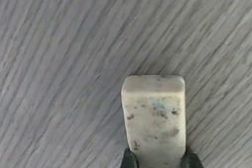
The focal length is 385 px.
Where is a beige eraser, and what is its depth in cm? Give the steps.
Position in the image: (154, 117)
Opposite edges: (128, 142), (186, 142)
Apparent span = 186 - 128 = 58 px
Physical span: about 2.0 cm
Distance = focal length * physical span / apparent span = 385 * 2.0 / 58 = 13.3 cm
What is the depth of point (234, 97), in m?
0.133
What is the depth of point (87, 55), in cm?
12.8
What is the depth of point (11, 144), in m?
0.155
